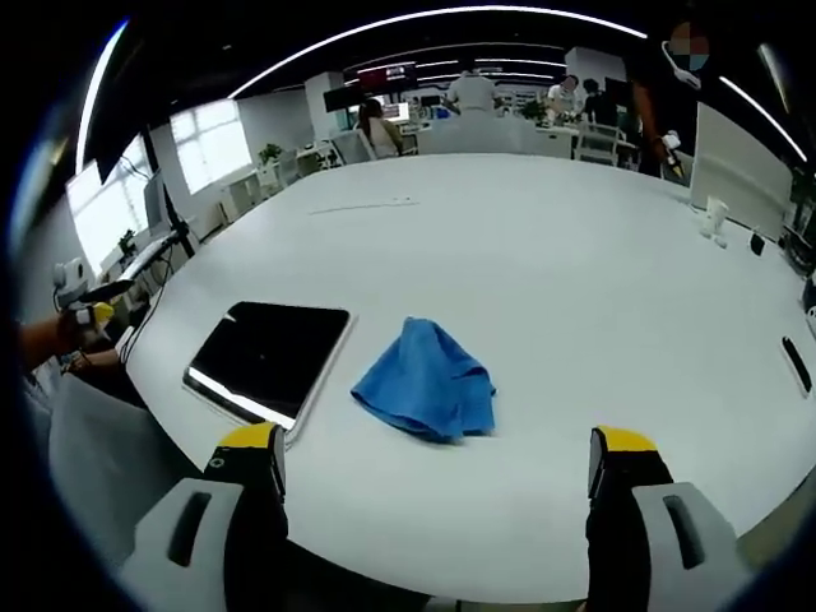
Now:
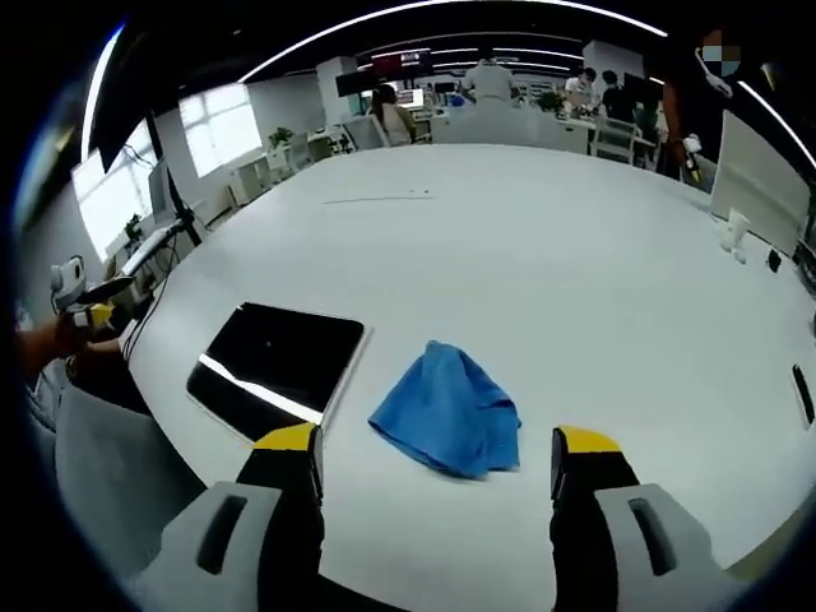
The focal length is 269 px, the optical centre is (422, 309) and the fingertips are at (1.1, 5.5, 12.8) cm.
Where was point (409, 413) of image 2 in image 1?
[388, 384]
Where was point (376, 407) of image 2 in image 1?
[359, 379]
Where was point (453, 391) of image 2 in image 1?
[427, 361]
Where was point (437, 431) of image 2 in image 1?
[414, 398]
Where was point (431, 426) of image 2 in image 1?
[408, 394]
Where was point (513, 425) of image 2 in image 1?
[486, 391]
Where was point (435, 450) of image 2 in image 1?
[411, 415]
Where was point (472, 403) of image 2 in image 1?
[446, 373]
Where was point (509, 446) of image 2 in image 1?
[483, 411]
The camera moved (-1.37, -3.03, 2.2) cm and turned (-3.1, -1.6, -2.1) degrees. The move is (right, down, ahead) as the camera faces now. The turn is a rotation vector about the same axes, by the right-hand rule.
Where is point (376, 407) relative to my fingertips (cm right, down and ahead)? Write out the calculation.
Match in image 1: (359, 379)
Lens distortion: small
Corrected for the turn = (359, 379) rotated by (3.1, 1.6, 2.1) degrees = (365, 361)
Parallax in y = 361 - 407 = -46 px
Pixels from centre = 361 - 309 = 52 px
Depth = (focal length × move down - pixels from centre × move ahead) / parallax = (269 × (-3.03) - 52 × 2.2) / (-46) = (-815.07 - 114.4) / (-46) = -929.47 / (-46) = 20.2 cm
Right of the camera ≈ -3.6 cm
Down from the camera ≈ 7.8 cm
Offset = (right, down, depth) - fingertips = (-3.6, 7.8, 20.2) - (1.1, 5.5, 12.8) = (-4.7, 2.3, 7.4) cm
Between the fingers? no
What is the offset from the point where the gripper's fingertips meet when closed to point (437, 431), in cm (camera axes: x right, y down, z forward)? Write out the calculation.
Match in image 1: (414, 398)
Lens distortion: too large to triangulate
Estimated depth ≈ 16.9 cm
Right of the camera ≈ 1.1 cm
Down from the camera ≈ 8.2 cm
Offset = (right, down, depth) - fingertips = (1.1, 8.2, 16.9) - (1.1, 5.5, 12.8) = (0.0, 2.7, 4.1) cm
Between the fingers? no
